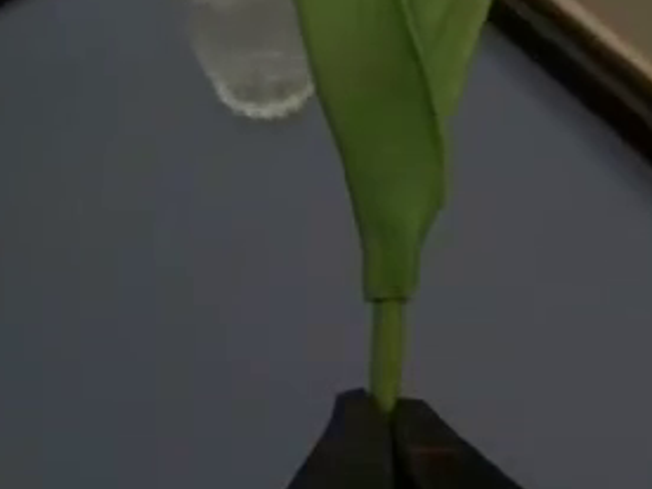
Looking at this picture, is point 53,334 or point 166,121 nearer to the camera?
point 53,334

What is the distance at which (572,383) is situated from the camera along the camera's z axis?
298 millimetres

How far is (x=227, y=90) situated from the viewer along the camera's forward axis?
36.6 cm

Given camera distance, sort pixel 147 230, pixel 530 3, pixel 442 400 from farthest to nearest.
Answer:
pixel 530 3 > pixel 147 230 > pixel 442 400

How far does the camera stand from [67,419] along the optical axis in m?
0.303

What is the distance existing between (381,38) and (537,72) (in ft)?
0.979

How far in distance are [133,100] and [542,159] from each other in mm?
199

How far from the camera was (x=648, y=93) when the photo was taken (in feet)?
1.153

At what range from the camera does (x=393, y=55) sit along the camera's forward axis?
4.00 inches

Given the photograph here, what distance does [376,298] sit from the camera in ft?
0.340

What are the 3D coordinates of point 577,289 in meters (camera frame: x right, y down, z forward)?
(0.104, 0.019, 0.318)

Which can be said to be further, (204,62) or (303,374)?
(204,62)

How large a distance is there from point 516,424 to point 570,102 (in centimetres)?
16.1

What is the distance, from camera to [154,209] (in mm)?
352

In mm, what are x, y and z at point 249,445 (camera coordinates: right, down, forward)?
(-30, 78, 292)

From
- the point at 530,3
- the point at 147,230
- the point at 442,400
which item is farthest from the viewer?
the point at 530,3

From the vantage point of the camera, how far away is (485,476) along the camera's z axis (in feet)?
0.259

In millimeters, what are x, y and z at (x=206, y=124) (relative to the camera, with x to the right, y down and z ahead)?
(-58, -57, 375)

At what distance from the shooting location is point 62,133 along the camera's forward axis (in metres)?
0.377

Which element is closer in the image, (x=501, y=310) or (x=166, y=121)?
(x=501, y=310)

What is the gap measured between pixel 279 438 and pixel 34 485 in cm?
9.7

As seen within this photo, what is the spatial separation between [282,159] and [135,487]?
0.160 metres

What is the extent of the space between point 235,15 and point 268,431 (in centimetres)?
17.0
